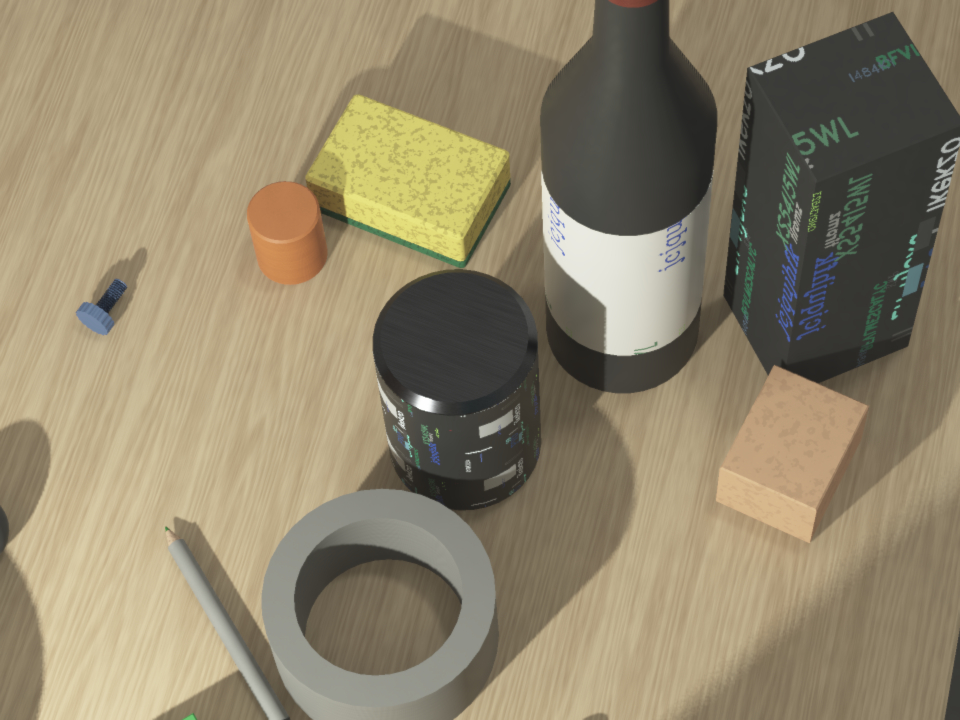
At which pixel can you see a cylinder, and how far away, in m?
(287,232), 1.157 m

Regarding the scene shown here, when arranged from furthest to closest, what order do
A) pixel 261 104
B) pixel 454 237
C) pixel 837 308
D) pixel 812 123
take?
pixel 261 104
pixel 454 237
pixel 837 308
pixel 812 123

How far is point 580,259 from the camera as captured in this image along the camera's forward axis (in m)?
1.05

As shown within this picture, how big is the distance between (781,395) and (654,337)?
0.07 m

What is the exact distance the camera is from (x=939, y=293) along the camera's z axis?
1.18 meters

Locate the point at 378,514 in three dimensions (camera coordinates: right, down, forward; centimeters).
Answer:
(-4.6, 7.1, 107.8)

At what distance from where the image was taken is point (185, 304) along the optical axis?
1189mm

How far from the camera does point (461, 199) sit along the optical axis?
1.18 m

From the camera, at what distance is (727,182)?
3.972 ft

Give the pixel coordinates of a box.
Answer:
[791, 453]

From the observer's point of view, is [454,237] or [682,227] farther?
[454,237]

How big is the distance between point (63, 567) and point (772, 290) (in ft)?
1.18

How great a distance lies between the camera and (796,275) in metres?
1.05

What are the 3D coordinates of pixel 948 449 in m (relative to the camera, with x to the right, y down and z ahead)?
(0.225, 0.043, 1.135)

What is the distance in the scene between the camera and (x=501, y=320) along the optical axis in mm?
1052

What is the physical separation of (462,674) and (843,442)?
0.690 feet

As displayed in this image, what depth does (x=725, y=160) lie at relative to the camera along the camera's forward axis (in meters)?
1.22

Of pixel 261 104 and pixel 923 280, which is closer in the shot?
pixel 923 280

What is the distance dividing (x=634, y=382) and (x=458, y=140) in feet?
0.51
